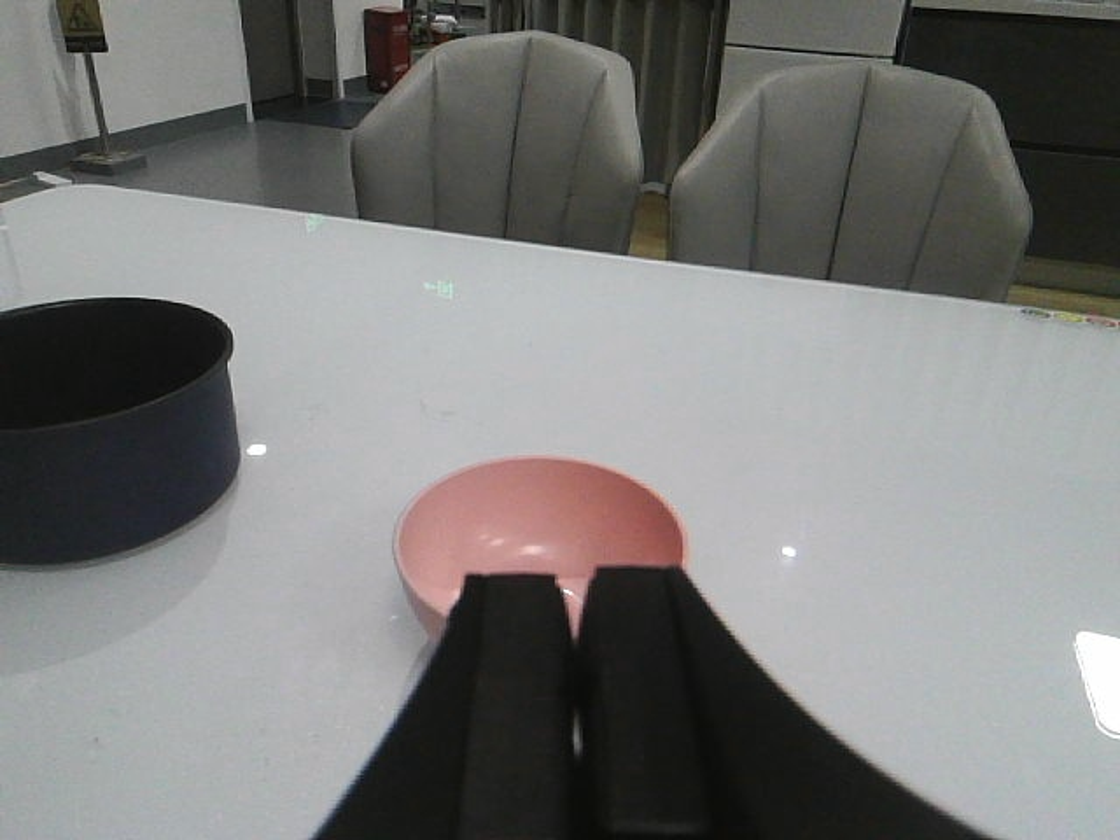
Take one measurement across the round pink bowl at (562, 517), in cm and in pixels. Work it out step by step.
True span ≈ 13.3 cm
Edges: (394, 549), (684, 538)
Apparent span = √((684 − 394)² + (549 − 538)²) = 290 px
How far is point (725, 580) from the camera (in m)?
0.46
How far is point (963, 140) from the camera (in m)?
1.11
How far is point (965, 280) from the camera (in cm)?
110.3
